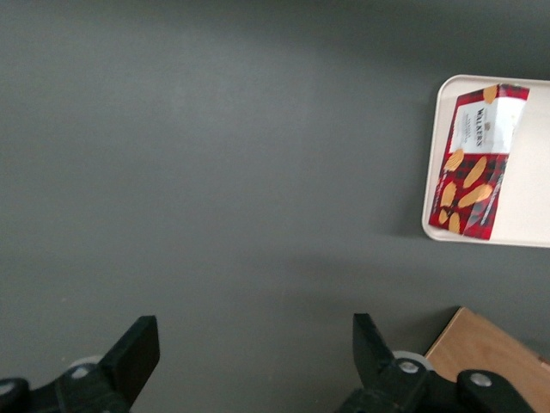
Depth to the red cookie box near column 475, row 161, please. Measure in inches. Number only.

18.4

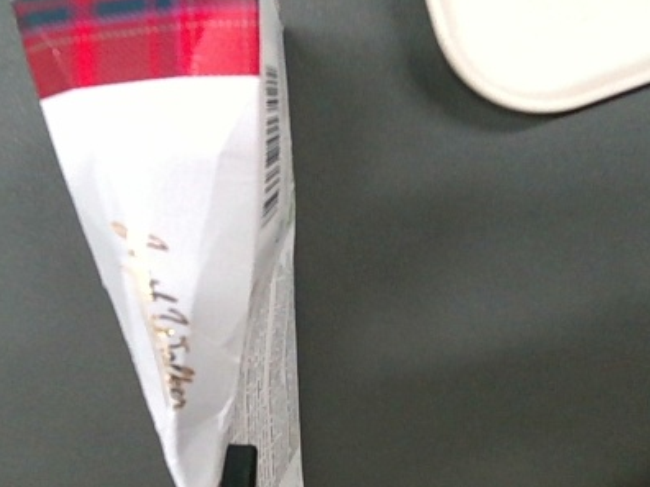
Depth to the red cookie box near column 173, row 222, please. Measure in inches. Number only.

3.9

